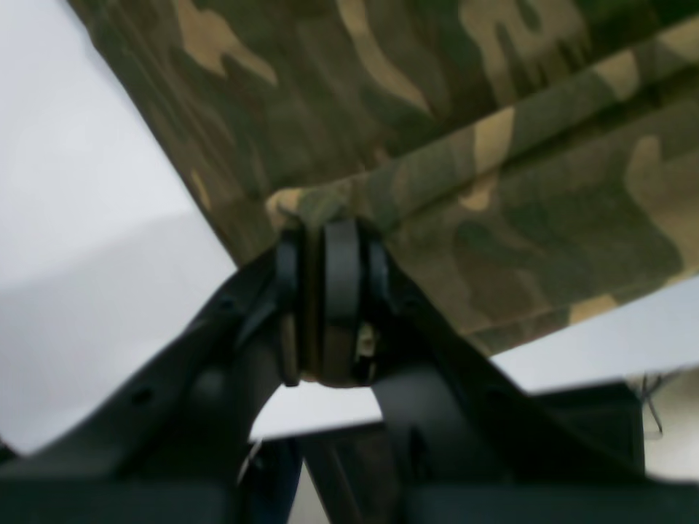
Prompt: In terms of distance from the camera, does the spot at (641,341) exceed the spot at (422,308)?
Response: Yes

Prompt: More than 400mm between the camera and the spot at (90,135)?
Response: No

Prompt: Compute the depth of the spot at (183,95) in camera coordinates. No need to be exact.
Response: 168mm

